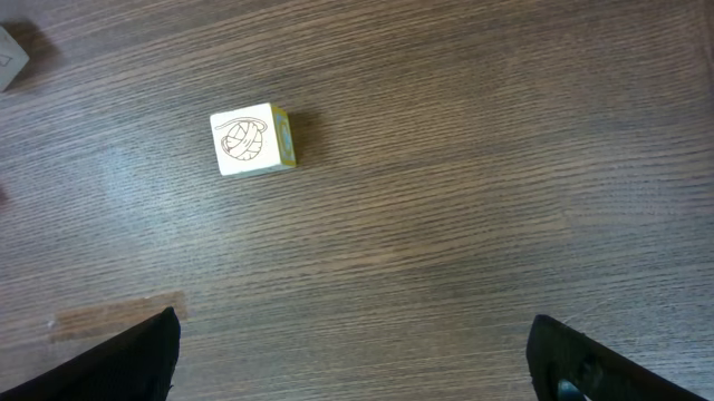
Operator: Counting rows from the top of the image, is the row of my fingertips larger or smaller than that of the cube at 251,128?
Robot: Larger.
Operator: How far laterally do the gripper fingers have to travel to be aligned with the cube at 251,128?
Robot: Left: 1.9 inches.
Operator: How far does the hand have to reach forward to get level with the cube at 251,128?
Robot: 3.7 inches.
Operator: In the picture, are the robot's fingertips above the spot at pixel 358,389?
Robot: Yes.
